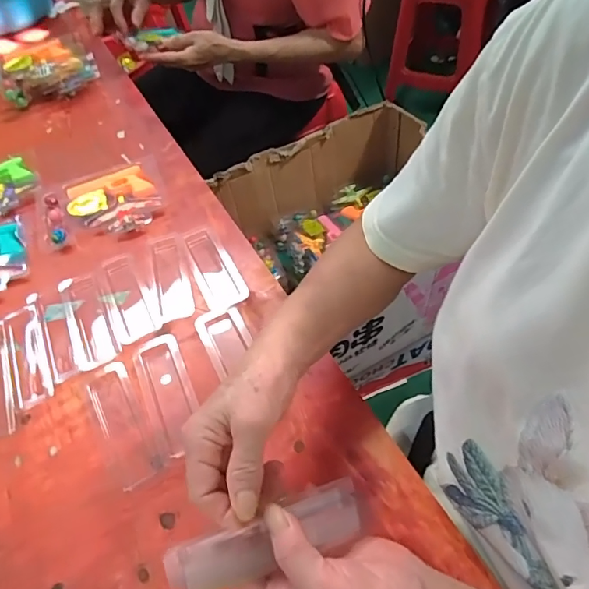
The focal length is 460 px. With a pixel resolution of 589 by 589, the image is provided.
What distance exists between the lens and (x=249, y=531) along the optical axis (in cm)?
29.2

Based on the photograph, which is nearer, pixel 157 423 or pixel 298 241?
pixel 157 423

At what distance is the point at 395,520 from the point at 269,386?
166 millimetres

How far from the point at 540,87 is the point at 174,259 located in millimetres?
439

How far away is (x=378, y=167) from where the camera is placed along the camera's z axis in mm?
1031

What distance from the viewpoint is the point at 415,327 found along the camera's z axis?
0.875m

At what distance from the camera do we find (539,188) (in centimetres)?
24.3

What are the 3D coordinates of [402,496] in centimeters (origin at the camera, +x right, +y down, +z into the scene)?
(8.9, 16.7, 38.0)

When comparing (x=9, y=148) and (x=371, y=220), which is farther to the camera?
(x=9, y=148)

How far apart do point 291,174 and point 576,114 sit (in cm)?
76.2

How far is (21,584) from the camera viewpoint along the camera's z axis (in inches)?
14.47

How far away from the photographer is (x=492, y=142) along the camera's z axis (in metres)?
0.275

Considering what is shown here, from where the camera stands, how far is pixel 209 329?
0.500 metres

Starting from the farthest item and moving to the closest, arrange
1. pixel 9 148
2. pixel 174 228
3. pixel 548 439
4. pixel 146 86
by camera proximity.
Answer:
pixel 146 86 > pixel 9 148 > pixel 174 228 > pixel 548 439

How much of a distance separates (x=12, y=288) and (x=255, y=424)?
1.427 feet

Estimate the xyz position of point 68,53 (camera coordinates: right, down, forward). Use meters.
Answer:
(-0.438, -0.468, 0.893)

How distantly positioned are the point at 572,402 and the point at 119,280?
490mm

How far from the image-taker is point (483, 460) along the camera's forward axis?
0.305 metres

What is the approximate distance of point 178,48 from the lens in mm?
857

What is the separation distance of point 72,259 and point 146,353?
7.91 inches

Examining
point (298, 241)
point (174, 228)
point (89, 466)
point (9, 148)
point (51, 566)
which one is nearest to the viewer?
point (51, 566)

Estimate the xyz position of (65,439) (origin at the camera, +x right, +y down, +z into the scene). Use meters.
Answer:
(-0.221, 0.139, 0.443)

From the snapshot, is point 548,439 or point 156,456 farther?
point 156,456
